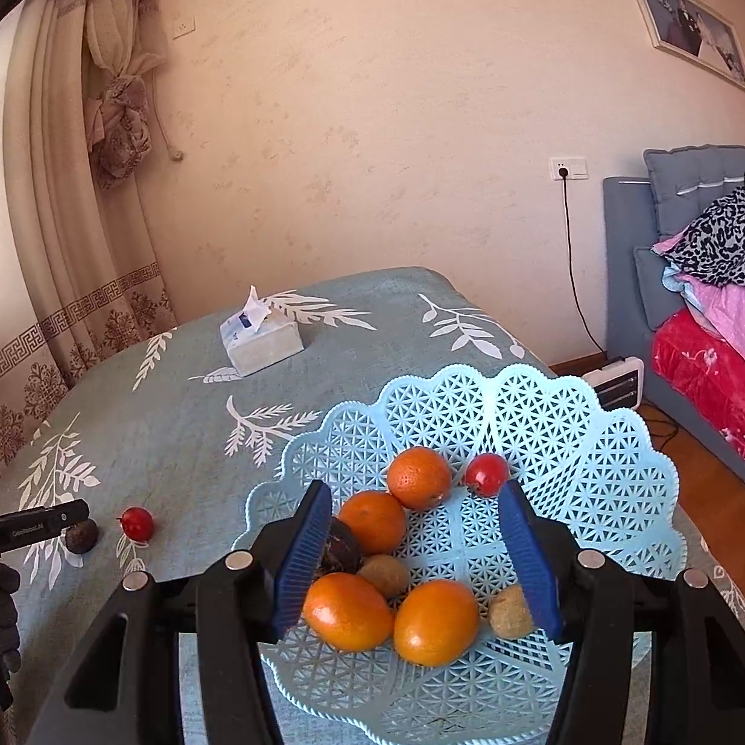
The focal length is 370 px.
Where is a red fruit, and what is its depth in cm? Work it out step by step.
Location: (487, 472)
Edges: (472, 492), (500, 456)
Size in pixels = √((500 − 472)² + (492 − 456)²) = 46 px
Actual size ≈ 2.7 cm
Distance = focal length × actual size / size in pixels = 370 × 2.7 / 46 = 21.7 cm
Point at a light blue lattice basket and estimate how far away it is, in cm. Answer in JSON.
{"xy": [597, 483], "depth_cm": 18.0}
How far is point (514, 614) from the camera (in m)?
0.136
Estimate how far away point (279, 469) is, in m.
0.283
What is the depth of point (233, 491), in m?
0.268
